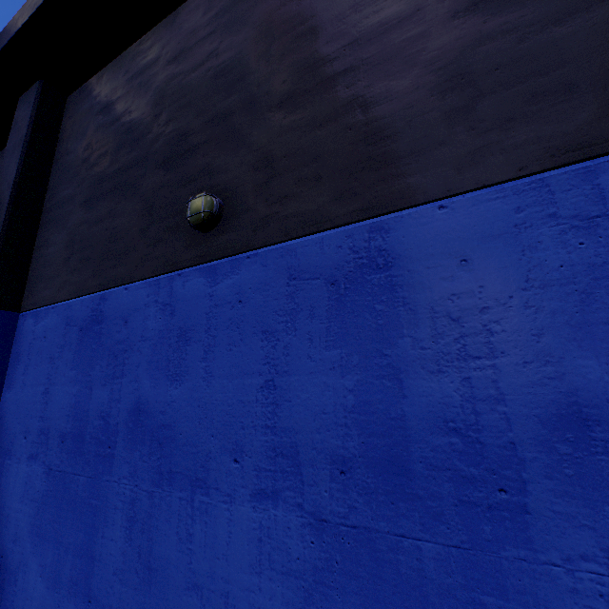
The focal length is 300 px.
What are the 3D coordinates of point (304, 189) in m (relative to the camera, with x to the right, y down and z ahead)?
(0.00, -1.17, 3.12)

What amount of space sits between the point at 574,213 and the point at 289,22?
13.0 ft

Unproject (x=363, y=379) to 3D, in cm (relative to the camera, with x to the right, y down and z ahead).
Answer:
(47, 59, 241)

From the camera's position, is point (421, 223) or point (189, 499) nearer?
point (421, 223)

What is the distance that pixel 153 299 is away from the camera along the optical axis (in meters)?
3.86

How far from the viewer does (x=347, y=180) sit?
2.89m

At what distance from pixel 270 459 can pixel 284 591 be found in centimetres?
93

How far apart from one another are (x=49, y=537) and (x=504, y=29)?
7.19m

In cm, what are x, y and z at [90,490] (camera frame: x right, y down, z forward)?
(-254, 221, 362)

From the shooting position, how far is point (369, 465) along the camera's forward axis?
2256mm

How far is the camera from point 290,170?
128 inches

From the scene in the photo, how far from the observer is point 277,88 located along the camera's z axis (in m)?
3.64

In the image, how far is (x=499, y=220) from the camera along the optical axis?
2.21 meters

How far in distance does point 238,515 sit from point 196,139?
4.48 m

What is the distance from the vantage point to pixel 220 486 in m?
2.81

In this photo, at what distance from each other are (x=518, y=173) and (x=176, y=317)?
3534 millimetres

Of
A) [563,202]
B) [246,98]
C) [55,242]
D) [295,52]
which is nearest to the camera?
[563,202]

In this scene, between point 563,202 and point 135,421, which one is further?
point 135,421

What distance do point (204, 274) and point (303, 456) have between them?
2.22 m

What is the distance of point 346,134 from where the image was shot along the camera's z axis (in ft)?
9.89

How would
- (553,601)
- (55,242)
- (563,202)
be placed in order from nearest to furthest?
1. (553,601)
2. (563,202)
3. (55,242)

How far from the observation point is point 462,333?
2162 mm

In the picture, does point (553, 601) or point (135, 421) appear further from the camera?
point (135, 421)
